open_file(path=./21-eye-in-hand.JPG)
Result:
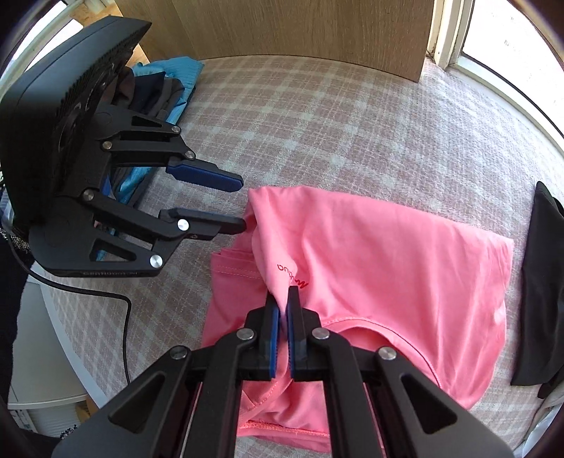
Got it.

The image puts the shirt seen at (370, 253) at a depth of 0.148 m.
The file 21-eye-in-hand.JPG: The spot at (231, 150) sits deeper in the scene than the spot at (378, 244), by 0.096 m.
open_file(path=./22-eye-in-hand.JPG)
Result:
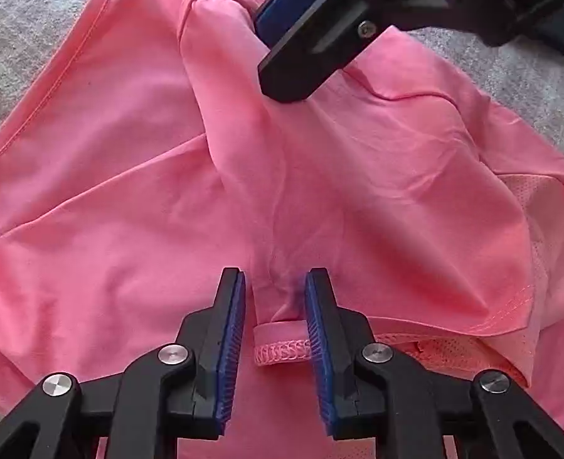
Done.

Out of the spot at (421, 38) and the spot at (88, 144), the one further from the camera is the spot at (421, 38).
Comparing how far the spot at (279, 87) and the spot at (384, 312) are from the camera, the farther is the spot at (384, 312).
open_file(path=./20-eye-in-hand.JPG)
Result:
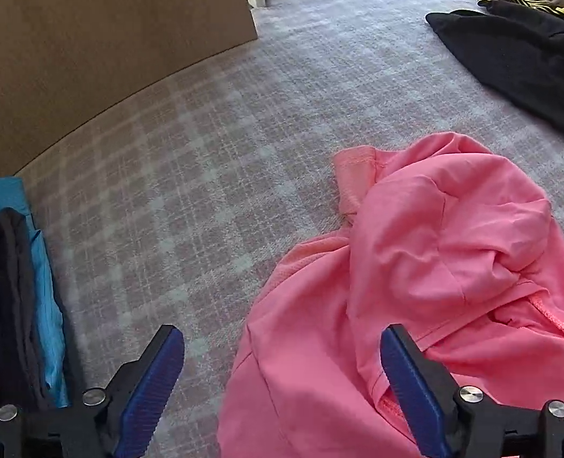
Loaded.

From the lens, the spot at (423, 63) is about 0.282 m away.
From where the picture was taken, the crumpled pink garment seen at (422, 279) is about 0.170 m away.
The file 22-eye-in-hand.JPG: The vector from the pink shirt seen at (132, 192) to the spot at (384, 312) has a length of 0.102 m.
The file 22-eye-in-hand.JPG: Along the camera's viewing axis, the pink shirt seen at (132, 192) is 0.131 m out.
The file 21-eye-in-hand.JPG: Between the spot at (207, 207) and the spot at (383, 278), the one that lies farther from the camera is the spot at (207, 207).
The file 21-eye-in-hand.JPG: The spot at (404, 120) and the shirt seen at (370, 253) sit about 0.184 m from each other.
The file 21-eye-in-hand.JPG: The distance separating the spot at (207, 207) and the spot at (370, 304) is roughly 0.189 m.
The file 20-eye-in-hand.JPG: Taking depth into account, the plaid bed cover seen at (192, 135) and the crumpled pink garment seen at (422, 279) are 0.220 m apart.
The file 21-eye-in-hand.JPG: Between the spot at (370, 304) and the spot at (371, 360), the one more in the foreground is the spot at (371, 360).
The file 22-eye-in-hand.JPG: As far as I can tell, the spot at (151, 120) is 0.134 m from the camera.
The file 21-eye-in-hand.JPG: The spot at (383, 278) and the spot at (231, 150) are 0.213 m apart.
